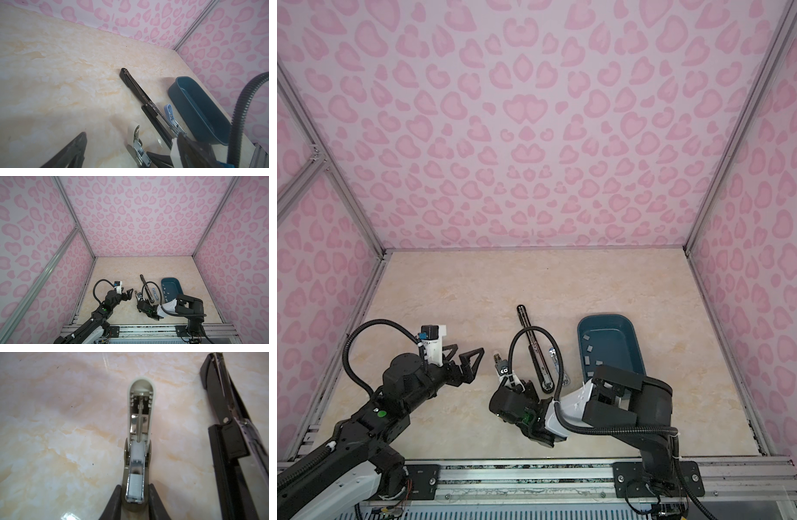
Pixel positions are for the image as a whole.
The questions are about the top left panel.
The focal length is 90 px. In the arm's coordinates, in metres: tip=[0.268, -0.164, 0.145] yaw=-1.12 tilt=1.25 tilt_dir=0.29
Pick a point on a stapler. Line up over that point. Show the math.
Stapler: pixel (133, 130)
Spot straight below the gripper: (100, 157)
Offset right in the picture ≈ 0.042 m
Offset up in the picture ≈ 0.033 m
Picture right, in the arm's axes = (cos(yaw), sin(yaw)) = (cos(-1.12), sin(-1.12)) = (0.436, -0.900)
Picture up, in the arm's axes = (-sin(yaw), cos(yaw)) = (0.900, 0.436)
Move = offset right × picture right + offset up × picture up = 0.042 × (0.436, -0.900) + 0.033 × (0.900, 0.436) = (0.048, -0.023) m
Goal = tip + move = (0.268, -0.164) + (0.048, -0.023) = (0.316, -0.187) m
Length of the move = √(0.048² + (-0.023)²) = 0.053 m
Lined up before the move (within 0.02 m)? 0.053 ≥ 0.02, so no
